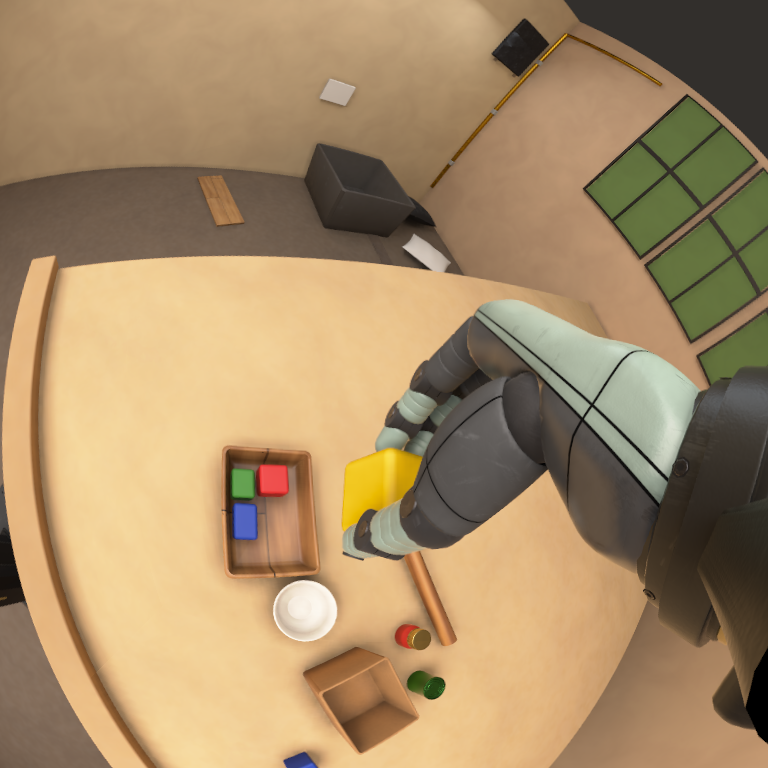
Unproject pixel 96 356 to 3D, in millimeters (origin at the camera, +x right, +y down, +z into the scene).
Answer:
(-556, -53, 463)

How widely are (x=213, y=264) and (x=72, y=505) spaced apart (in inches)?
24.18

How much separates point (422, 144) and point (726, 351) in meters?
3.309

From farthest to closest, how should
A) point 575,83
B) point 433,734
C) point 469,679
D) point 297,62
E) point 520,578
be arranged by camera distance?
point 575,83, point 297,62, point 520,578, point 469,679, point 433,734

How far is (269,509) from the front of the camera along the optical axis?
52.5cm

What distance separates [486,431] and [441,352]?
0.085 m

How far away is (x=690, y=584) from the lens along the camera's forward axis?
0.031 m

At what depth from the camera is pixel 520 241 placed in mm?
2687

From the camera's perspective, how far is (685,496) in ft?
0.128

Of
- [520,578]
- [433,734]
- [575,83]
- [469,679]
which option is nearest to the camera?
[433,734]

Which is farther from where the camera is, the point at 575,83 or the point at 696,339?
the point at 575,83

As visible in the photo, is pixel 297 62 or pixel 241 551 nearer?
pixel 241 551

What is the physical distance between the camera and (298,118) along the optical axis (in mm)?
2078

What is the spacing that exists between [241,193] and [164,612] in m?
2.785

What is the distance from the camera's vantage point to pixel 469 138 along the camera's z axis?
9.161 ft

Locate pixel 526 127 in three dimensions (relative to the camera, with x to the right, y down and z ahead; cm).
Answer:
(138.0, -248.4, 229.1)

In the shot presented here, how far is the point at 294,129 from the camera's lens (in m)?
2.169

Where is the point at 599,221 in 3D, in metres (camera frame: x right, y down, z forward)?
(1.754, -1.323, 2.047)

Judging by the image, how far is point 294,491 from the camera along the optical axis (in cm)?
56.4

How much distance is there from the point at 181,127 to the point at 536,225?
3.148 metres

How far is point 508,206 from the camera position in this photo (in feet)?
8.851

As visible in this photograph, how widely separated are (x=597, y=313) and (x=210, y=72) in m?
3.541

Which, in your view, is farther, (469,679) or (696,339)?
(696,339)
